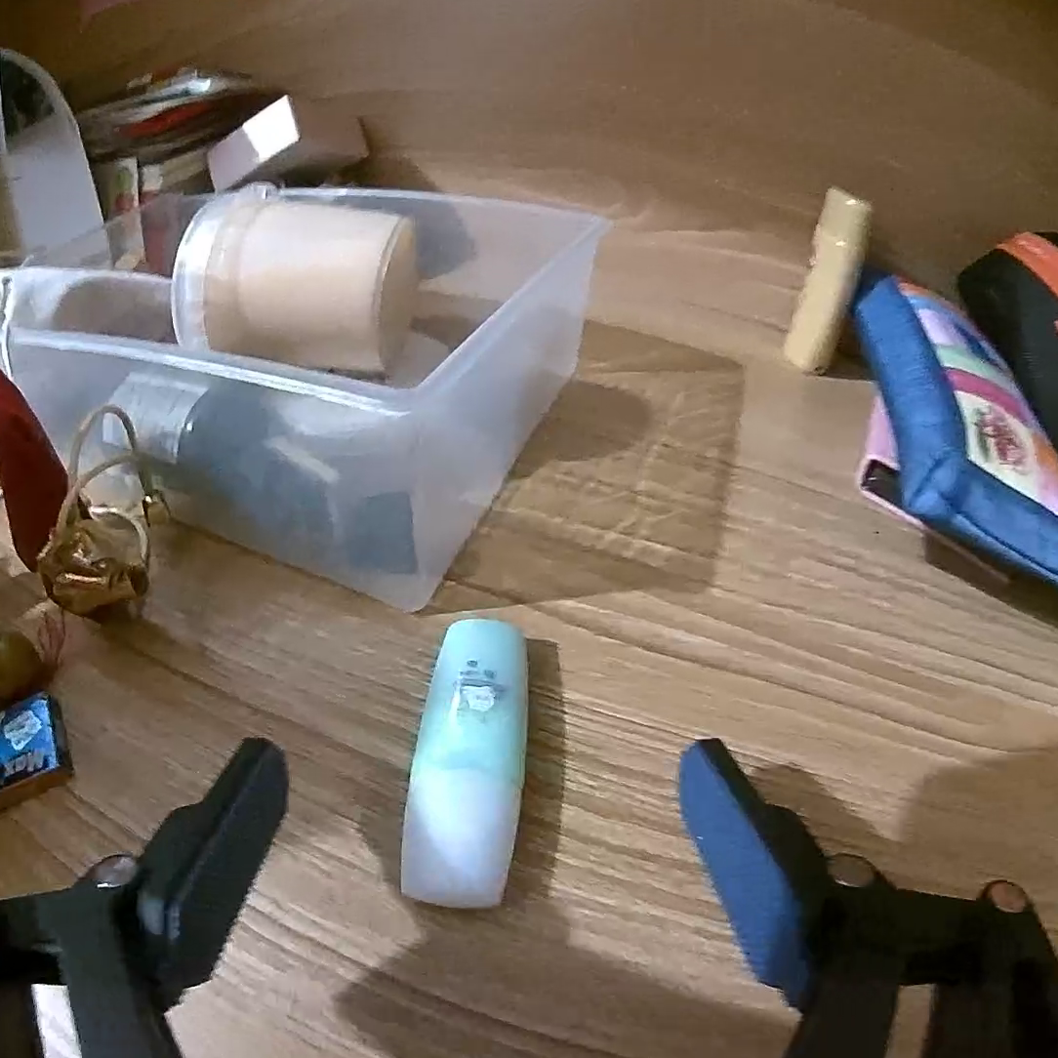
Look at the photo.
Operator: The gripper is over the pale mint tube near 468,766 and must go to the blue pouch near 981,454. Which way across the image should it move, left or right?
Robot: Right
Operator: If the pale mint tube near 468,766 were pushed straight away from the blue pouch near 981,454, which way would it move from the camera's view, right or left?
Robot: Left
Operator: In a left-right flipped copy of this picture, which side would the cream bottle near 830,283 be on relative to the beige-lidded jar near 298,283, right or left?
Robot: Left
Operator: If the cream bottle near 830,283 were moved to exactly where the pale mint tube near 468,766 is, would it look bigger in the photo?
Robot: Yes
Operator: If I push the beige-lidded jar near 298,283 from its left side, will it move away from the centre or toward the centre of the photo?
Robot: Toward the centre
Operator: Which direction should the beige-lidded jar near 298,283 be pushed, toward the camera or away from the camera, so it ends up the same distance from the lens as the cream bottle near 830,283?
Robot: Away from the camera
